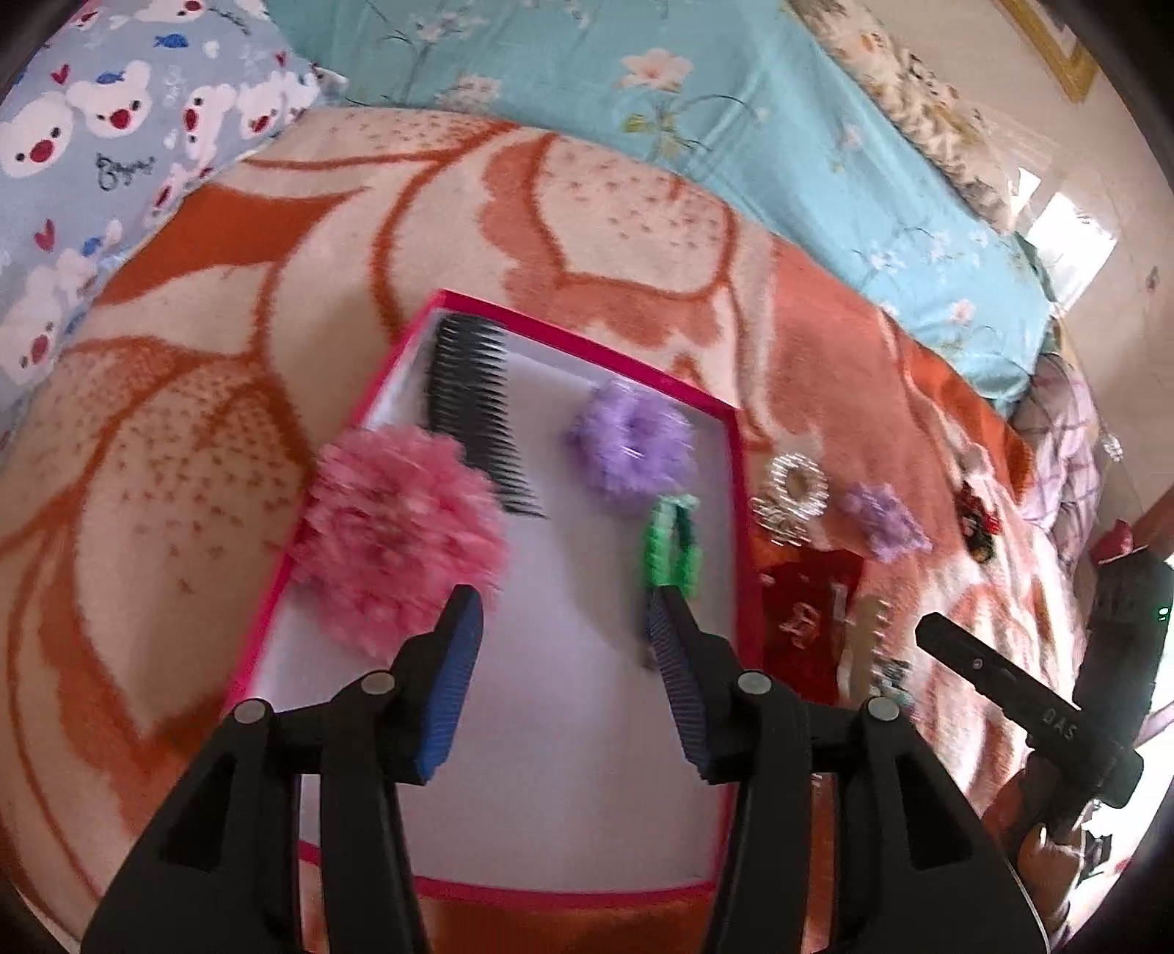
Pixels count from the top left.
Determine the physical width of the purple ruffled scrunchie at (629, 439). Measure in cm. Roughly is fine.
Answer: 7 cm.
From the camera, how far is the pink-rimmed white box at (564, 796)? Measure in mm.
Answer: 159 mm.
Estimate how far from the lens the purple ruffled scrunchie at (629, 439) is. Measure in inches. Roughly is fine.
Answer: 9 in.
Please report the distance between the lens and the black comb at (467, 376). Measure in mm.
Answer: 240 mm.
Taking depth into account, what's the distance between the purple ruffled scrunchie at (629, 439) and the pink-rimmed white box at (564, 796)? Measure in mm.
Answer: 178 mm.
